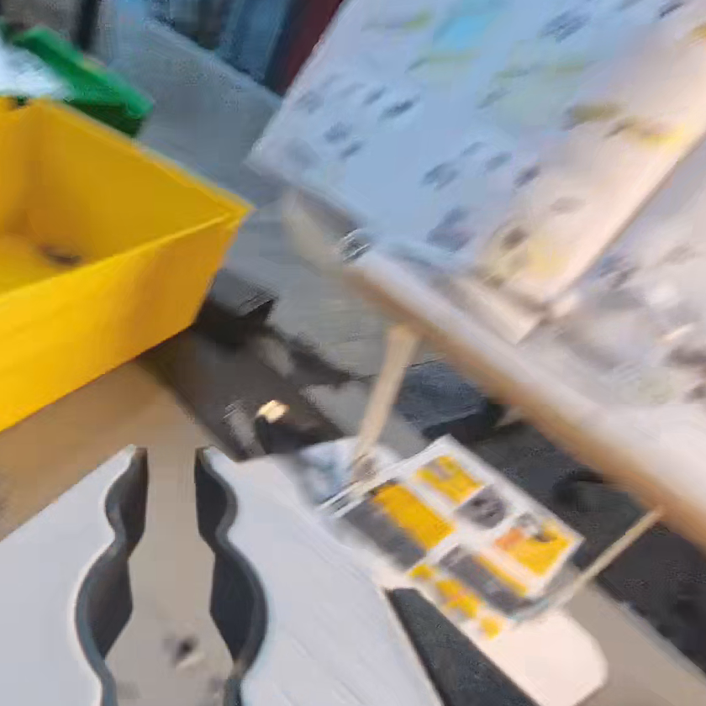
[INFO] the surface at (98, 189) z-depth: 22.2 inches
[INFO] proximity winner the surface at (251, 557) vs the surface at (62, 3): The surface at (251, 557)
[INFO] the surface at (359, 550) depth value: 15.9 inches
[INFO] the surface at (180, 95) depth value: 170.7 inches
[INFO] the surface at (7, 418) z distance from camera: 14.5 inches
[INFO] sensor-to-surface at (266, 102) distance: 196.9 inches
